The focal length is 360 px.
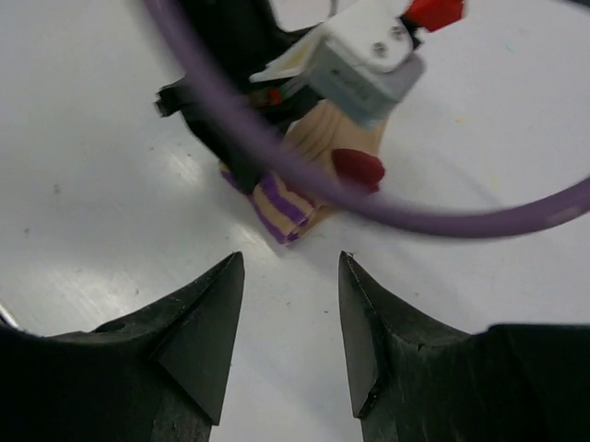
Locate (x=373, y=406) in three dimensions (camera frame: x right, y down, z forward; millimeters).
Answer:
(15, 39, 75)

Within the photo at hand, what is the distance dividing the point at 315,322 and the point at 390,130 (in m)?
0.195

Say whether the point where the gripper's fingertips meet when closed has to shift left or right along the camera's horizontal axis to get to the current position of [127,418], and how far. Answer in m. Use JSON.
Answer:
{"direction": "left", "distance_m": 0.024}

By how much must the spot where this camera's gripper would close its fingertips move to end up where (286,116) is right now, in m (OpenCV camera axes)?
(-0.004, -0.076, 0.053)

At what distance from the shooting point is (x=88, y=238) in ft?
0.970

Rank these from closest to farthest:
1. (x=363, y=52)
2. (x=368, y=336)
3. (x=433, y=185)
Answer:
(x=368, y=336) → (x=363, y=52) → (x=433, y=185)

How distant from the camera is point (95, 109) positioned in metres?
0.332

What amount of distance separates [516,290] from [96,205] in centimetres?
36.9

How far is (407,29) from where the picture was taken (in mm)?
164

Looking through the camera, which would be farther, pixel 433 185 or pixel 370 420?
pixel 433 185

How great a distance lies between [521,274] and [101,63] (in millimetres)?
437

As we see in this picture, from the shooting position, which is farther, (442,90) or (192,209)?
(442,90)

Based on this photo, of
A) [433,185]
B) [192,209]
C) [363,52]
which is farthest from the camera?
[433,185]

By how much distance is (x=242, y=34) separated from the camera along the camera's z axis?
193mm

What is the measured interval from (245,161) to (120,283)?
14.0 centimetres

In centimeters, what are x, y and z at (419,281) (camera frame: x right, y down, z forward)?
(10.0, 5.3, 30.9)

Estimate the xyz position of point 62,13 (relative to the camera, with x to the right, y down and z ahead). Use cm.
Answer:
(-24.1, -20.7, 36.0)

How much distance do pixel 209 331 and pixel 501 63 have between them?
0.427m

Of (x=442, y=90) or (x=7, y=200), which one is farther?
(x=442, y=90)

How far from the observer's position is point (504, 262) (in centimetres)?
32.0

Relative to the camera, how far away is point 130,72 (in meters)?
0.347

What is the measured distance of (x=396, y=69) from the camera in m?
0.152

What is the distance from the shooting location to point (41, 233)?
29.4cm

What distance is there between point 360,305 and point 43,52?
1.340ft

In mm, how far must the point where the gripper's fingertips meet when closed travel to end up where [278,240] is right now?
149

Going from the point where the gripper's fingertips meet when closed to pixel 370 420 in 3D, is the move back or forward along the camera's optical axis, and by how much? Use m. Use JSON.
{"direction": "back", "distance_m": 0.068}

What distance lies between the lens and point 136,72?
347 mm
